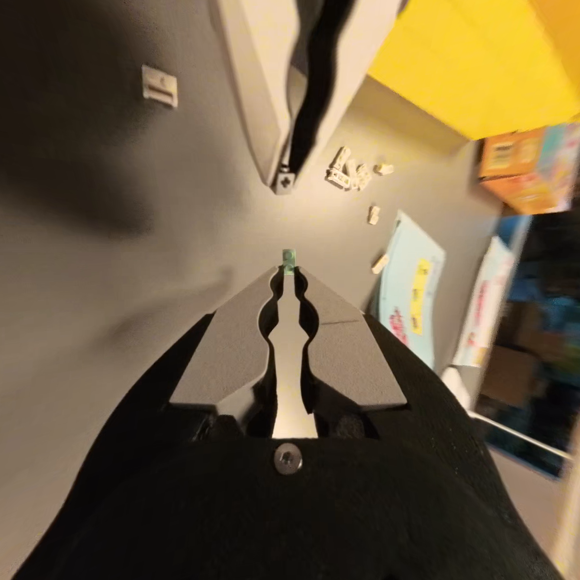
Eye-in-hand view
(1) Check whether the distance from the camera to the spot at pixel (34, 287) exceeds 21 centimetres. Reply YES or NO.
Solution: NO
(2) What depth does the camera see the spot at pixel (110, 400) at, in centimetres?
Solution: around 13.8 centimetres
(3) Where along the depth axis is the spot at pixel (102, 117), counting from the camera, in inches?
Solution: around 4.7 inches
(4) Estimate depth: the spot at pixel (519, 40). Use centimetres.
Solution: around 16.3 centimetres
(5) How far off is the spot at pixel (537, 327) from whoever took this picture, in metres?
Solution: around 2.302 metres
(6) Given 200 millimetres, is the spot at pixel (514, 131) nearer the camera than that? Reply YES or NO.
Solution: NO
